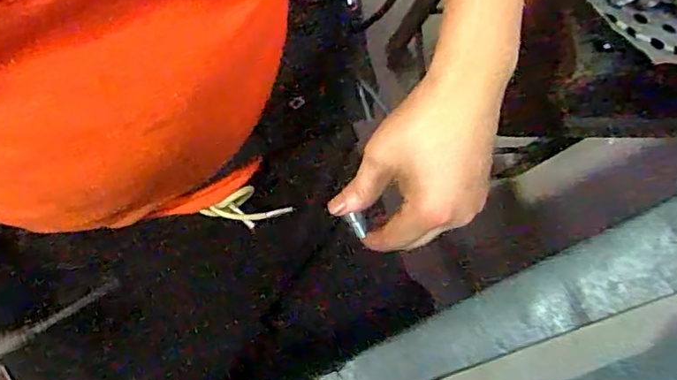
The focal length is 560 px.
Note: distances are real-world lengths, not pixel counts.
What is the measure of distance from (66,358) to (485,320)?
0.30 meters

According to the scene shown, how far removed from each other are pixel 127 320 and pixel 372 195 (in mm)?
213

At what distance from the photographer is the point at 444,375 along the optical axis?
0.33m

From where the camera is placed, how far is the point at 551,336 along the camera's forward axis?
1.151 feet

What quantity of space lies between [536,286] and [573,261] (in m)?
0.03

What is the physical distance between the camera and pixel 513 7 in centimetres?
33.1

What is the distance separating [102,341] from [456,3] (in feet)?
1.10

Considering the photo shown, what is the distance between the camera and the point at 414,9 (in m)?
0.40

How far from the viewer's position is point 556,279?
1.199 ft

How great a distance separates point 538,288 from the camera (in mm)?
359

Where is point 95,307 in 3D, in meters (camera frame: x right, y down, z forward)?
(-0.189, 0.091, 0.402)

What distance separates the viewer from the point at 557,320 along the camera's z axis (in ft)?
1.16

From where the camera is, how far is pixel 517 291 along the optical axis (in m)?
0.35

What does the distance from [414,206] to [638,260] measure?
0.483 feet

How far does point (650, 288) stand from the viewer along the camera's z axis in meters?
0.38

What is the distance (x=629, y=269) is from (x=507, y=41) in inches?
6.32

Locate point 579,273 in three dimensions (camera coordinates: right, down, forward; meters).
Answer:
(0.142, 0.052, 0.370)

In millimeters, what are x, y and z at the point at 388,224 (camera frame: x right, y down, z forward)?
(28, 22, 357)
